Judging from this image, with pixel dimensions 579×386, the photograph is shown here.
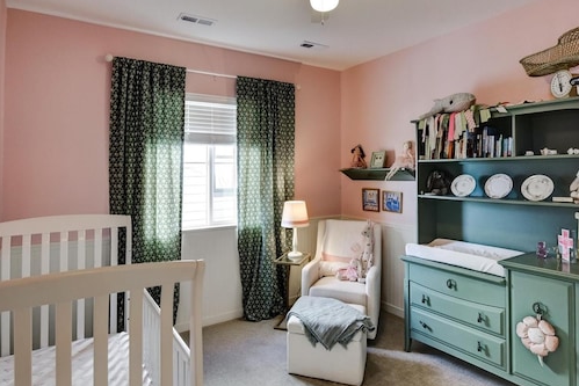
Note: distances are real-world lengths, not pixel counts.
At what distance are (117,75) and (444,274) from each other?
2.85 meters

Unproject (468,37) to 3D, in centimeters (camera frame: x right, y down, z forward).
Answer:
(142, -124, 309)

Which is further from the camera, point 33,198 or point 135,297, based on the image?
point 33,198

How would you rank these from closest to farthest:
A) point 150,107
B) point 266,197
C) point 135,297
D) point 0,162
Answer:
1. point 135,297
2. point 0,162
3. point 150,107
4. point 266,197

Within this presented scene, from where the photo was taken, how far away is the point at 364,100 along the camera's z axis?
4.03 m

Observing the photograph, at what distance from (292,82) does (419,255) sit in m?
2.16

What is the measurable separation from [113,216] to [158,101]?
1.09 m

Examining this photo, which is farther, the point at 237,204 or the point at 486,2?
the point at 237,204

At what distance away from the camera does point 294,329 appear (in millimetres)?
2543

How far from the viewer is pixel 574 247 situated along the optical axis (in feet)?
7.48

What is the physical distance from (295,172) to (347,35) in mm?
1378

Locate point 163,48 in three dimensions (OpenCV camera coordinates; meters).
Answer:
(-1.06, -1.21, 3.21)

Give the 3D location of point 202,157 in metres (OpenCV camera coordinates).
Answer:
(-0.80, -0.33, 3.45)

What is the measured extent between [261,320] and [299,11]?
105 inches

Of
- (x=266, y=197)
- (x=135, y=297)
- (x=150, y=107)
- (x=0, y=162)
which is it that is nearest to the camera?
(x=135, y=297)

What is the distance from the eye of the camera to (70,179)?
2.80 metres

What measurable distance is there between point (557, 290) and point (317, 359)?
1.47m

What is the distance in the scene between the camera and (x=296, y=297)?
155 inches

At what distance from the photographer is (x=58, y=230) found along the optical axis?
2.31 m

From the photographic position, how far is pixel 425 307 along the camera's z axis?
278 centimetres

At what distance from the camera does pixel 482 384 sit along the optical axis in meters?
2.44

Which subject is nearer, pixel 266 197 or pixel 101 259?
pixel 101 259

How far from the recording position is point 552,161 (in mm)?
2523
